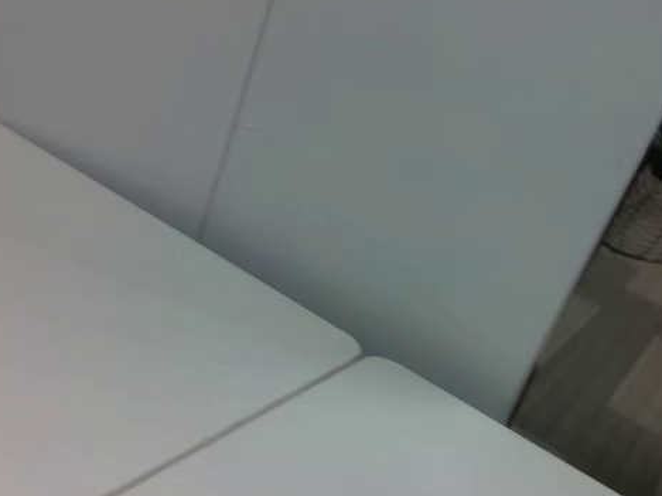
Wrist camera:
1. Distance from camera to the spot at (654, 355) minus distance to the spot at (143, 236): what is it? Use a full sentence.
Seen from the camera, the spot at (654, 355) lies further off than the spot at (143, 236) by about 203.4 cm.
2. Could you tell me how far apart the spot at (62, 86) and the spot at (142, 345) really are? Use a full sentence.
The distance from the spot at (62, 86) to the spot at (142, 345) is 41.6 cm.
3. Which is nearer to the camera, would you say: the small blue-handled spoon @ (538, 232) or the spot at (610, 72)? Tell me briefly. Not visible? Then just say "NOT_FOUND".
NOT_FOUND
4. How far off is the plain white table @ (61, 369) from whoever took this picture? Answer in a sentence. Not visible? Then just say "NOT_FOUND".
The distance from the camera to the plain white table @ (61, 369) comes out to 62.8 cm.
